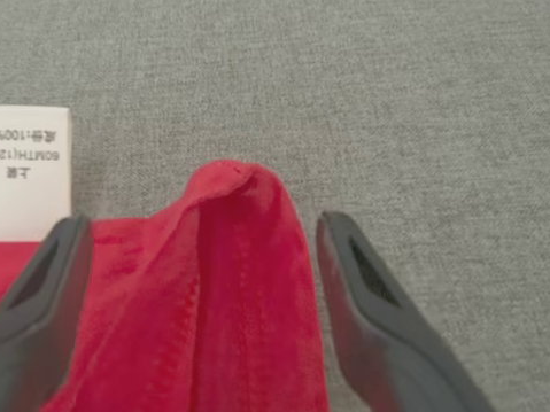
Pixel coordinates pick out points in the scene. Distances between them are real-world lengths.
(1) I want to know how far pixel column 474, row 296 is from pixel column 83, row 23.
Solution: 0.145 m
(2) What's the camera's distance to pixel column 347, row 18?
Solution: 0.176 m
(3) What is the depth value of pixel column 474, row 296?
Solution: 0.121 m
(4) For pixel column 345, row 76 and pixel column 9, row 15, which is farther from the camera?
Solution: pixel column 9, row 15
